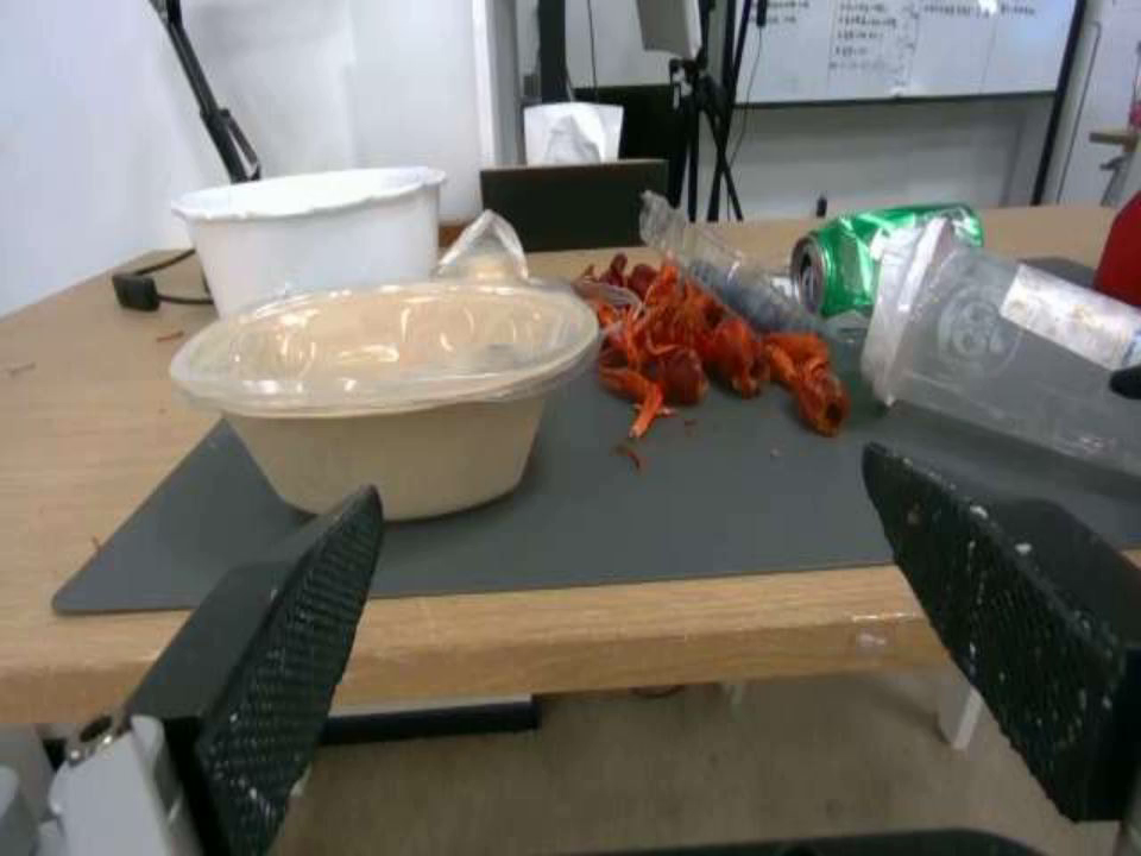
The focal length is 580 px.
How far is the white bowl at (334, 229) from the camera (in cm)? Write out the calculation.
Real size ≈ 18.9 cm
Edges: (198, 255), (438, 211)
Apparent size = √((438 − 198)² + (255 − 211)²) = 244 px
Depth = focal length × real size ÷ apparent size = 580 × 18.9 ÷ 244 = 44.9 cm
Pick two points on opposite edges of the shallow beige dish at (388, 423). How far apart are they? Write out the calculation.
Real size ≈ 13.0 cm
Edges: (379, 288), (396, 518)
Apparent size = √((396 − 379)² + (518 − 288)²) = 231 px
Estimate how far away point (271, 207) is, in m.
0.57
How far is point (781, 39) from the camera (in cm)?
231.3
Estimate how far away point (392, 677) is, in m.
0.23
